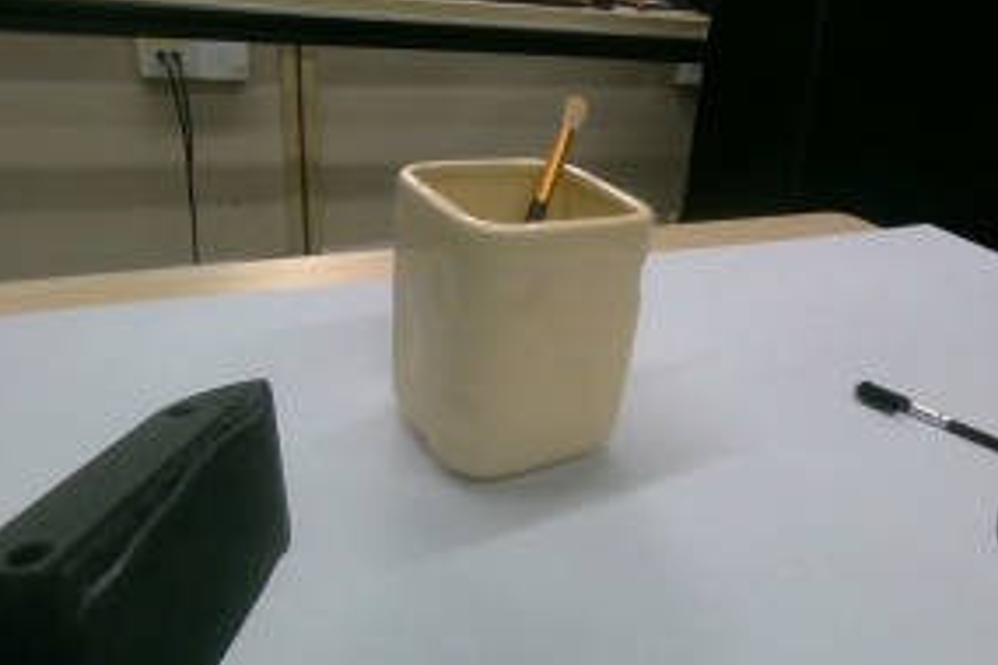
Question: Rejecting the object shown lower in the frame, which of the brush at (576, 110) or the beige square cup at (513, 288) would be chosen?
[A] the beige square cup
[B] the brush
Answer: [B] the brush

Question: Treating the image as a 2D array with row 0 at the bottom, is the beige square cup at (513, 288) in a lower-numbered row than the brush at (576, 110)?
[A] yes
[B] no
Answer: [A] yes

